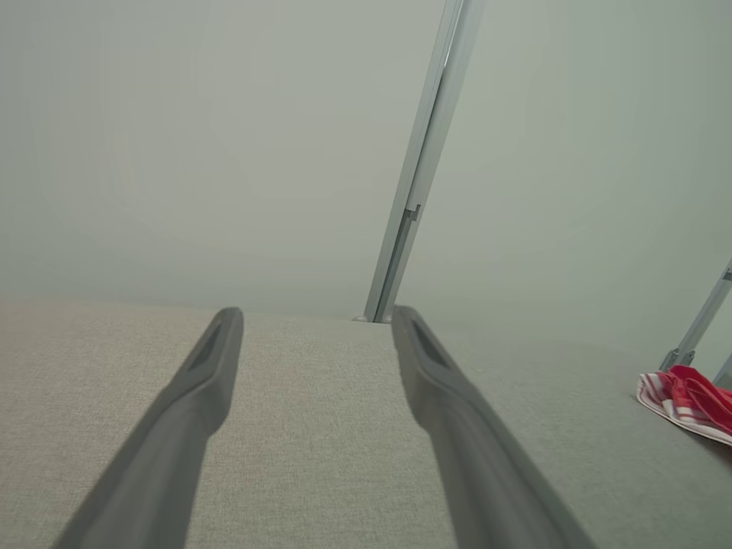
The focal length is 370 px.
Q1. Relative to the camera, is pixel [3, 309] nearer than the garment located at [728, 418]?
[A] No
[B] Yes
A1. B

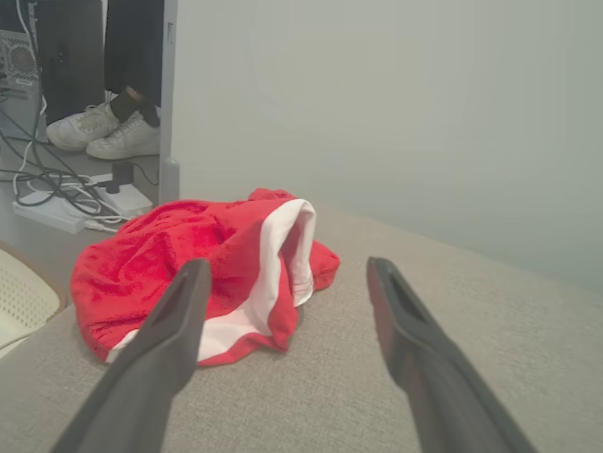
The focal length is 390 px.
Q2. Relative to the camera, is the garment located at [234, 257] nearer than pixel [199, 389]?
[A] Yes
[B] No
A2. B

